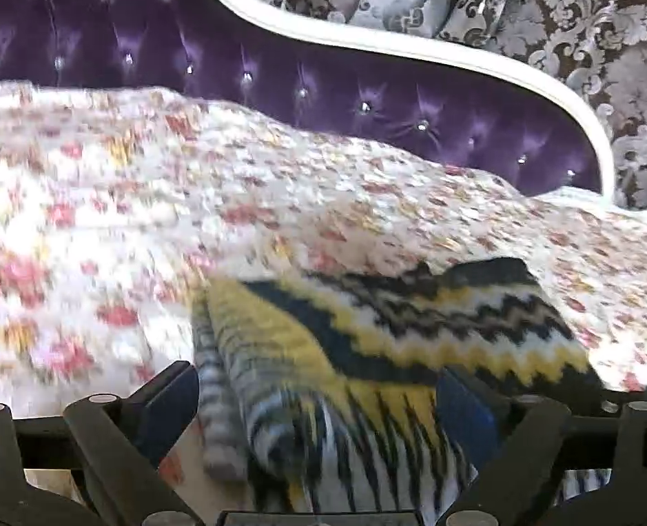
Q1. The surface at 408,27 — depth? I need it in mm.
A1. 720 mm

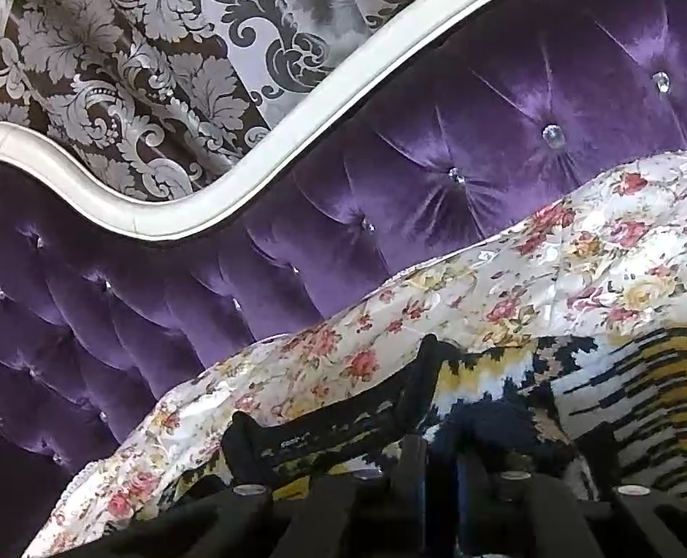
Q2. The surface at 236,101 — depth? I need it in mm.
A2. 504 mm

